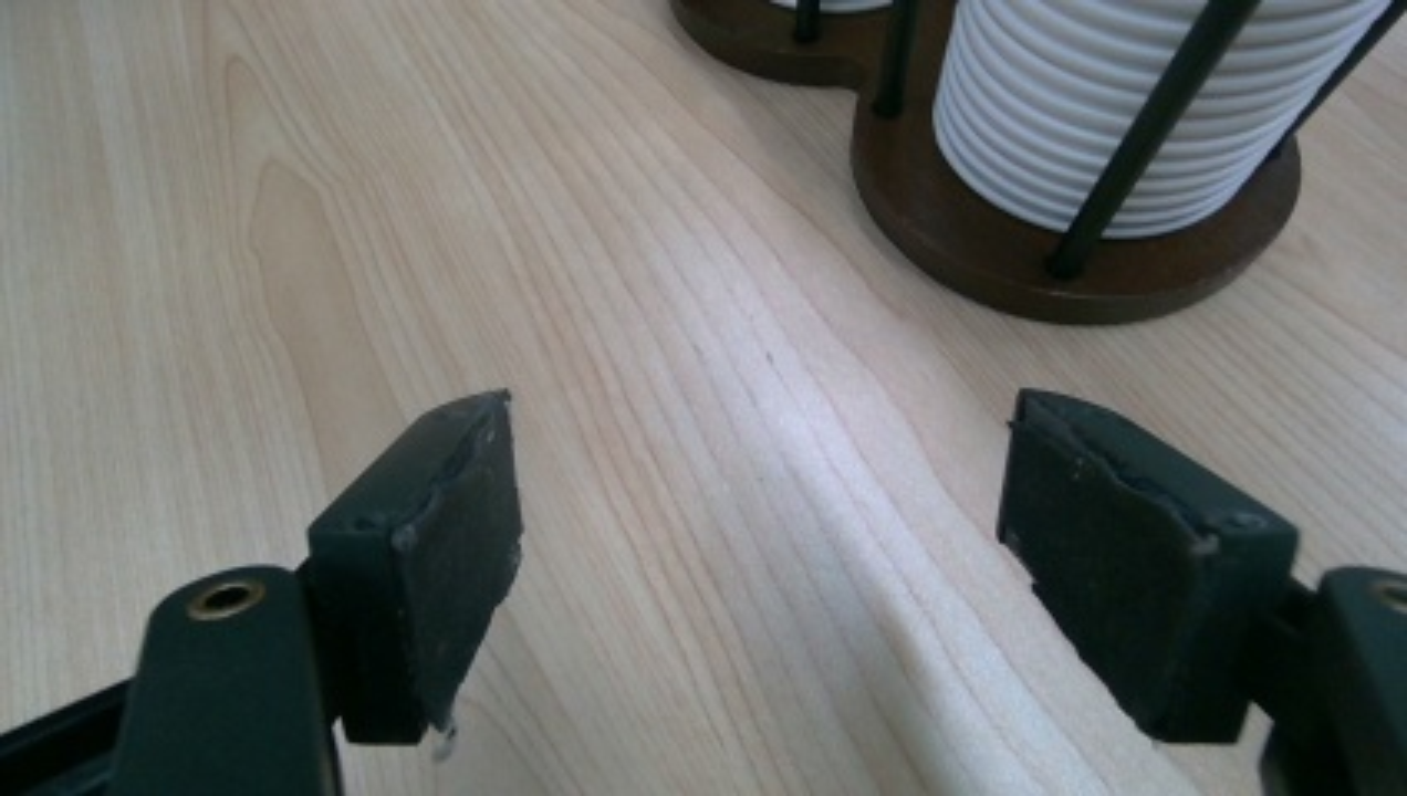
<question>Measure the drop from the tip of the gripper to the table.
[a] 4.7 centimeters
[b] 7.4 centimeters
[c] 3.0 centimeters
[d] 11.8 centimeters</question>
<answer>a</answer>
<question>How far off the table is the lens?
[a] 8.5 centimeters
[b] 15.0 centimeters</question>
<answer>b</answer>
